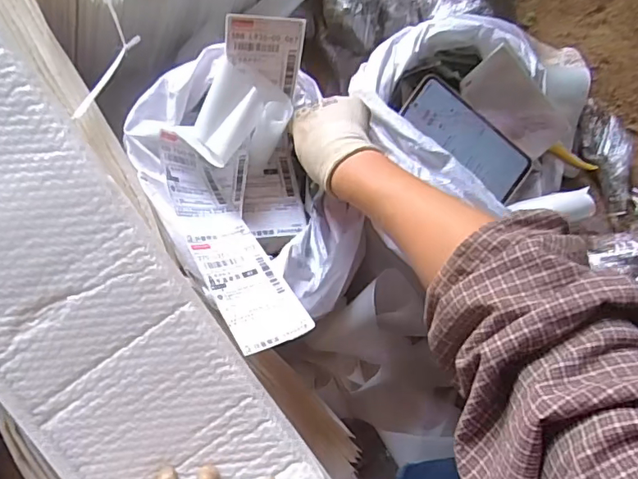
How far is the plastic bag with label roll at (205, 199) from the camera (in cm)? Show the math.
Edges: (176, 67), (311, 330)
Actual span ~ 29.9 cm
Apparent span = sqrt((311 - 176)**2 + (330 - 67)**2) = 296 px
Focal length ~ 520 px
Depth = focal length * actual span / apparent span = 520 * 29.9 / 296 = 52.5 cm
